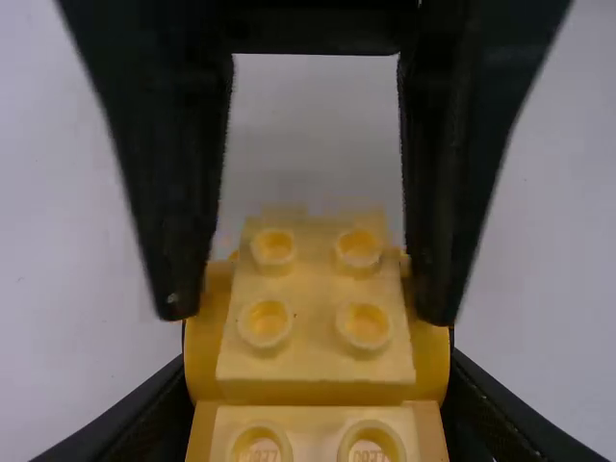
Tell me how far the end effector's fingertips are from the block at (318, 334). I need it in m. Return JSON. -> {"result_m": 0.034}
